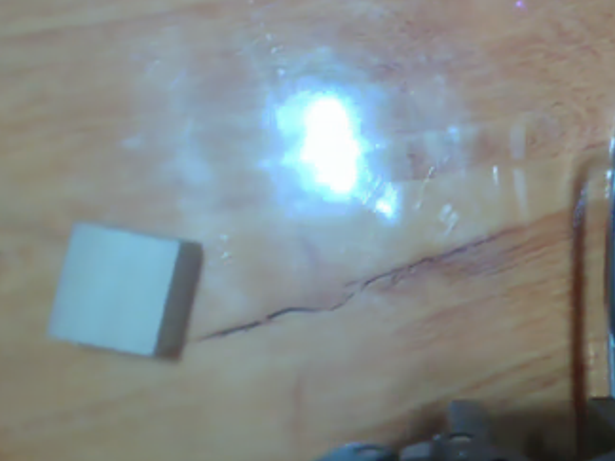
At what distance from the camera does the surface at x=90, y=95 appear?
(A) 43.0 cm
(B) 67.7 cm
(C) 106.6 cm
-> A
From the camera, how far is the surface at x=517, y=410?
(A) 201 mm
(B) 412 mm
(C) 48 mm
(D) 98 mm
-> B
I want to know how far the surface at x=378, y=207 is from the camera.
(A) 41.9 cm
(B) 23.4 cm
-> A
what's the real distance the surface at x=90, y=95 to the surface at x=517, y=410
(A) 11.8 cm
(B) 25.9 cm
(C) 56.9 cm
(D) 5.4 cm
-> B
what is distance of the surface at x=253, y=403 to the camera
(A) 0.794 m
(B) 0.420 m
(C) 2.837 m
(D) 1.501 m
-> B
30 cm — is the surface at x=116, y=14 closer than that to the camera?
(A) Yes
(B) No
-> B
